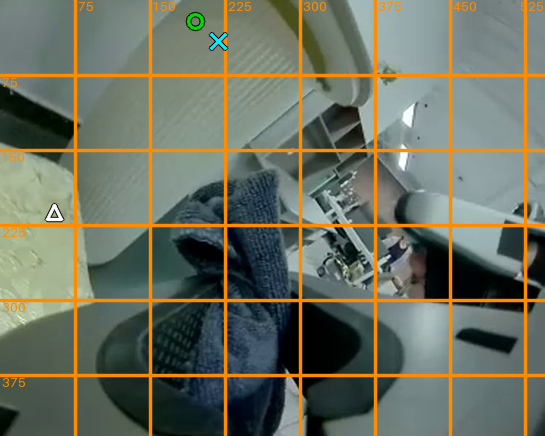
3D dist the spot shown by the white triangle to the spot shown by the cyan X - 27 cm
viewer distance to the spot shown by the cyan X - 22 cm
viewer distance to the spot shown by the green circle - 20 cm
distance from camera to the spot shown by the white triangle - 14 cm
